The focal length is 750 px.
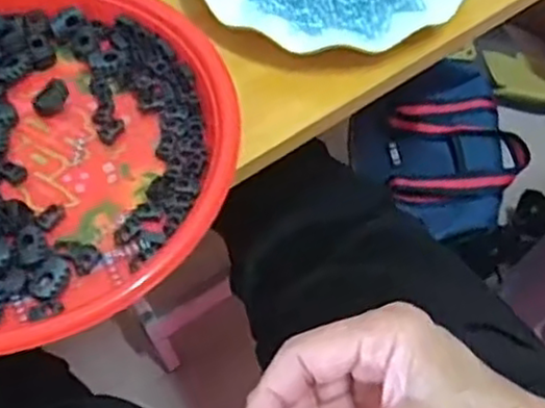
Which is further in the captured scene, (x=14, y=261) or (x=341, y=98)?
(x=341, y=98)

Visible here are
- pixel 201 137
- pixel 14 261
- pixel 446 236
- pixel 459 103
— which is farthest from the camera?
pixel 459 103

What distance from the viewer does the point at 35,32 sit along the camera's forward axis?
17.79 inches

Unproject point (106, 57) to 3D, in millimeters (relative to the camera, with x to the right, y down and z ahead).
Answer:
(-97, -86, 444)

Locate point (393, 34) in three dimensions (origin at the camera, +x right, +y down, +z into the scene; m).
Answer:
(0.071, -0.099, 0.439)

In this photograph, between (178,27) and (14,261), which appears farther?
(178,27)

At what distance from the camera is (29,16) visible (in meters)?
0.460

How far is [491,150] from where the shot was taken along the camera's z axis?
38.69 inches

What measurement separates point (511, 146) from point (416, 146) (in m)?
0.123

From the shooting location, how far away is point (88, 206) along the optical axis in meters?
0.395

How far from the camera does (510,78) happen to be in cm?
108.7

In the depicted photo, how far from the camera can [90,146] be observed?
41.7 cm

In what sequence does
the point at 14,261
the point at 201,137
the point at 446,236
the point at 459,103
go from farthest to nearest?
the point at 459,103, the point at 446,236, the point at 201,137, the point at 14,261

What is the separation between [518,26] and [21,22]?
827mm

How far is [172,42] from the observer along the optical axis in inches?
17.28

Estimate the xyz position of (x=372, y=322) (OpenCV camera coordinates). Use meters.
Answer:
(0.039, 0.046, 0.292)

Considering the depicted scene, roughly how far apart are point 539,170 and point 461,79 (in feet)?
0.565

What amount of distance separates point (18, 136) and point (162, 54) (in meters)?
0.093

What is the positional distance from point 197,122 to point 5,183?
0.107 metres

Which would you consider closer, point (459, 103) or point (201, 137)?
point (201, 137)

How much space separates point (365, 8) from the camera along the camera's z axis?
0.452 metres

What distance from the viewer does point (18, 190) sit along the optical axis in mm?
399

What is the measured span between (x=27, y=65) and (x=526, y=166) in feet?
2.253
